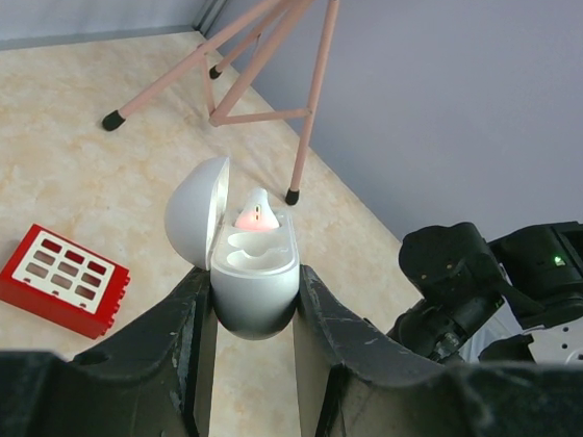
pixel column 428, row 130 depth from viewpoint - 84 cm
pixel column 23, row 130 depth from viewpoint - 47 cm
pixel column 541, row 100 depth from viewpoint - 75 cm
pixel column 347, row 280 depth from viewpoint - 70 cm
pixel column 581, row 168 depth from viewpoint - 77 cm
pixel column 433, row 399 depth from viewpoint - 4 cm
